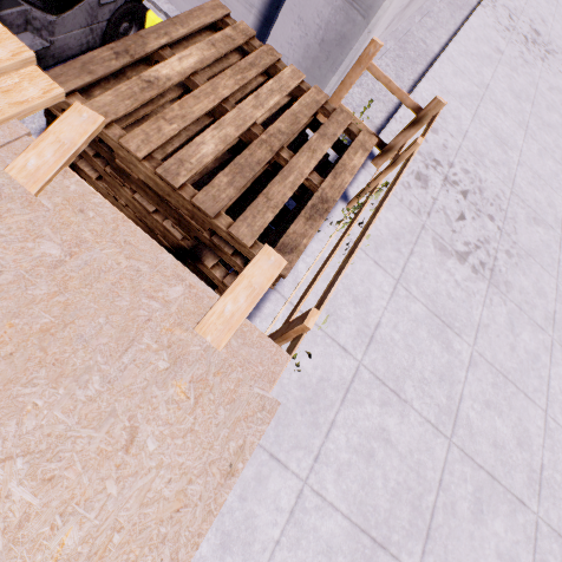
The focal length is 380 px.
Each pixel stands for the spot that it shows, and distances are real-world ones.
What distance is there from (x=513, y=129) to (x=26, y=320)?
959cm

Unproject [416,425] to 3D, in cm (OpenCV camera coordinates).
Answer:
(135, 144, 391)

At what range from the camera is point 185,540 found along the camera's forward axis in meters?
1.23

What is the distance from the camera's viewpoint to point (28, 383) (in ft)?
3.89

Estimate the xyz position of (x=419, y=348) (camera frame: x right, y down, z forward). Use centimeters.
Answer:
(155, 75, 435)

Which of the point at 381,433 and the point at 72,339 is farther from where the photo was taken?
the point at 381,433

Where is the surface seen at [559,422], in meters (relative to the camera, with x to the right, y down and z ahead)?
(3.46, 1.75, 4.94)

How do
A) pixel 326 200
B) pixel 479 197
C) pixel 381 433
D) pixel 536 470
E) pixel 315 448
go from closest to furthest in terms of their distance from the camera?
pixel 326 200, pixel 315 448, pixel 381 433, pixel 536 470, pixel 479 197

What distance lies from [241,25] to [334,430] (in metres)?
3.74

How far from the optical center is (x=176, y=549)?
1.21 m

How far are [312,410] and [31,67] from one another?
313 cm

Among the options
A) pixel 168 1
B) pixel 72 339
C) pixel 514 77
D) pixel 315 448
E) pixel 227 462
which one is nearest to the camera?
pixel 72 339

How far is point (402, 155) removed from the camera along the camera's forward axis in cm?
392

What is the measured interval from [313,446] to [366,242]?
2.43 meters

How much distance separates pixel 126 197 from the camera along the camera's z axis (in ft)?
9.01

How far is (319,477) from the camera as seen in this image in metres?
3.25

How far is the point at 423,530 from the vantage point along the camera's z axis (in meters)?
3.50

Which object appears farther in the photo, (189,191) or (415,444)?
(415,444)

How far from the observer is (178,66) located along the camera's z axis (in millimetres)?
2741

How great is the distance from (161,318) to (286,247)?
4.08 feet

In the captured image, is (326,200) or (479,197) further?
(479,197)

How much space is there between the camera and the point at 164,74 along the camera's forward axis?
104 inches

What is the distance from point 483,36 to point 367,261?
359 inches
